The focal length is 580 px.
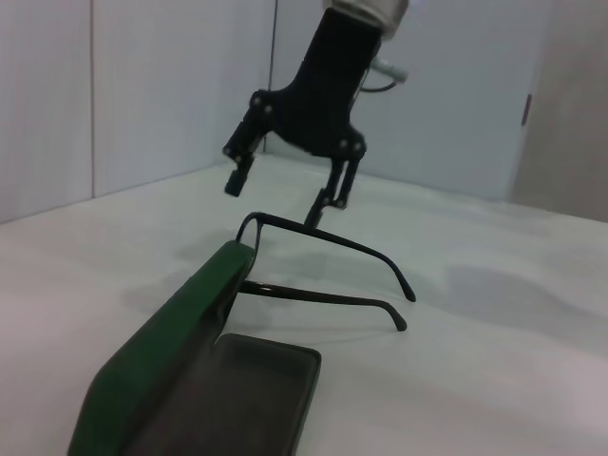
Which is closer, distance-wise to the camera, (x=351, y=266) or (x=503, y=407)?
(x=503, y=407)

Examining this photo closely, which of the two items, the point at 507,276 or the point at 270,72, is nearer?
the point at 507,276

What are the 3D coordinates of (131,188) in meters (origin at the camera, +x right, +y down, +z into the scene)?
(-0.193, -0.049, 0.676)

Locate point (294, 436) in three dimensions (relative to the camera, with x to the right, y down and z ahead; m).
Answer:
(-0.002, 0.103, 0.291)

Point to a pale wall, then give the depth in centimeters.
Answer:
(142,85), 64.2 centimeters

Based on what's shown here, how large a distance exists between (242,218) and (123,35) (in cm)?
22.3

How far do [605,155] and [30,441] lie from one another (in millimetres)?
1256

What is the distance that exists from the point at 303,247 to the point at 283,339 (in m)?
0.18

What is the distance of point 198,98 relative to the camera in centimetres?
74.5

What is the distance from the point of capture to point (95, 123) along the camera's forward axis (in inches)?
23.33

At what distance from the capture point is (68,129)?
0.56 m

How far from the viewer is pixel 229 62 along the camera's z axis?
79.4 cm

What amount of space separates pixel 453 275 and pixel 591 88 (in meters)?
0.88

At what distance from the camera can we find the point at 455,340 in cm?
42.0

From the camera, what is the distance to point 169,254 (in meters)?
0.51

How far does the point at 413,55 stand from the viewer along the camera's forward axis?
0.82 metres

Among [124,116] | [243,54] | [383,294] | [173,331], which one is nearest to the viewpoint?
[173,331]

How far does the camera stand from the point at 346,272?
518mm
